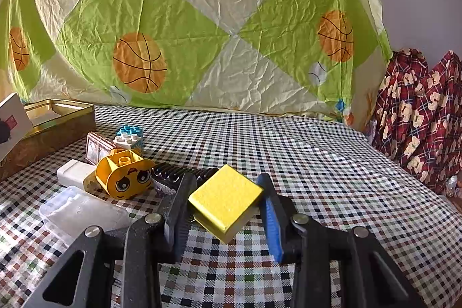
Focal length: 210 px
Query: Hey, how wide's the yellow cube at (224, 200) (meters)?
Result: Roughly 0.028 metres
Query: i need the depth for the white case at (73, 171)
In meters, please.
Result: Roughly 0.183 metres
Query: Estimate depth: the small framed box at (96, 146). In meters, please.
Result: Roughly 0.223 metres
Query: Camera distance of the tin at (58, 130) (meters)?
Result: Roughly 0.256 metres
